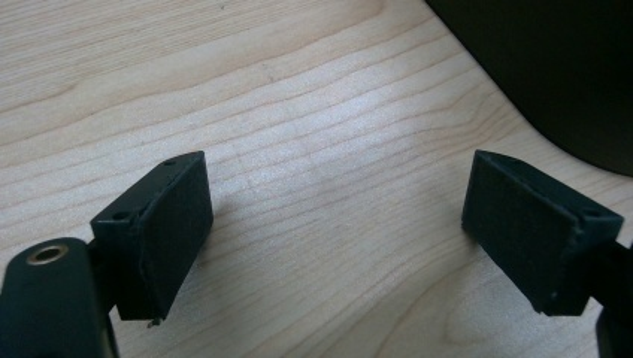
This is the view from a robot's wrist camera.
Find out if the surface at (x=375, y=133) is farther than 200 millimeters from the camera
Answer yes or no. No.
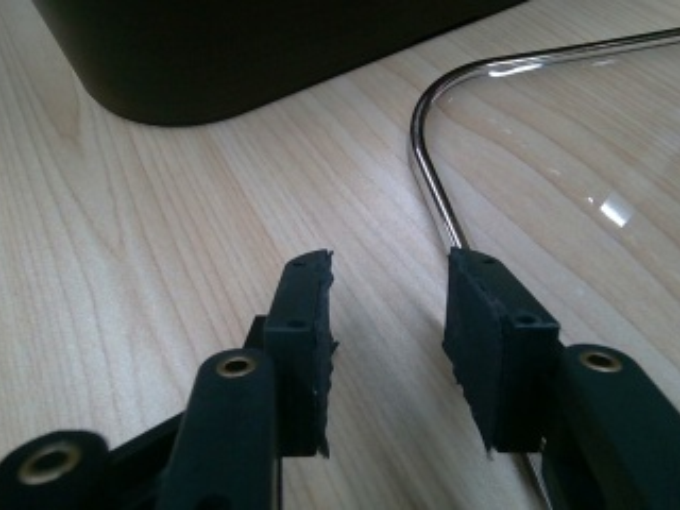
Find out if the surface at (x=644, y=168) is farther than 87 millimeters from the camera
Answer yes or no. Yes.
